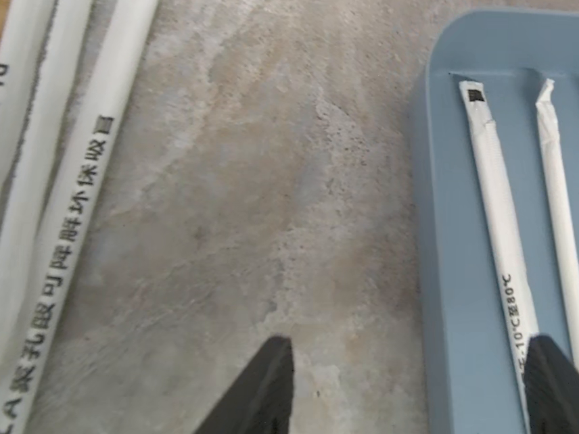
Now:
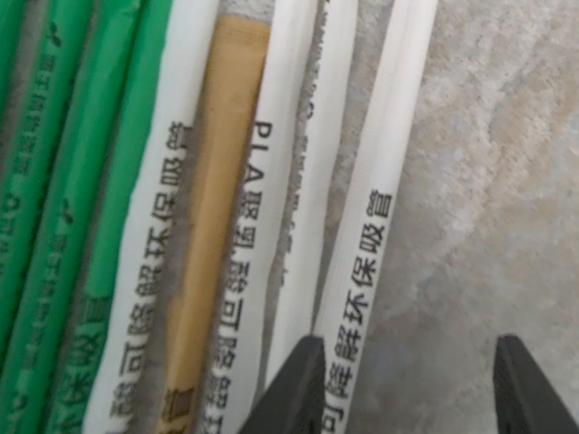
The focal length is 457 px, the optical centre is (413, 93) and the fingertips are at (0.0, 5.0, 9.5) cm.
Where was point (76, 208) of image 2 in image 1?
out of view
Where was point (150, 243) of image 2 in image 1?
out of view
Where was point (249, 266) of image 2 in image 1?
out of view
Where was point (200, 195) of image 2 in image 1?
out of view
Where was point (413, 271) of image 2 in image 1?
[138, 179]
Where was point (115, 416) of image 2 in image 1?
out of view
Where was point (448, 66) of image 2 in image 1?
[176, 27]
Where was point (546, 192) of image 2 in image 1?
[255, 118]
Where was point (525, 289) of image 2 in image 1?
[235, 189]
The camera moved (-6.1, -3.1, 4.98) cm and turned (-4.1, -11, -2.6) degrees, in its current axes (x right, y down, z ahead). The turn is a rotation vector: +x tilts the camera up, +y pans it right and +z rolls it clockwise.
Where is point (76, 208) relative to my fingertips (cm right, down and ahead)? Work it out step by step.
Match in image 1: out of view, so can't triangulate
Depth ≈ 10.2 cm
Right of the camera ≈ -7.5 cm
Down from the camera ≈ 2.4 cm
Offset = (right, down, depth) - fingertips = (-7.5, 2.4, 10.2) - (0.0, 5.0, 9.5) = (-7.5, -2.6, 0.7) cm
Is that point where the fingertips would close? no
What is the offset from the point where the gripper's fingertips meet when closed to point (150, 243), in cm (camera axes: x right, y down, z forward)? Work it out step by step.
Match in image 1: out of view, so can't triangulate
Depth ≈ 10.2 cm
Right of the camera ≈ -5.9 cm
Down from the camera ≈ 3.1 cm
Offset = (right, down, depth) - fingertips = (-5.9, 3.1, 10.2) - (0.0, 5.0, 9.5) = (-5.9, -1.9, 0.7) cm
Is that point where the fingertips would close? no
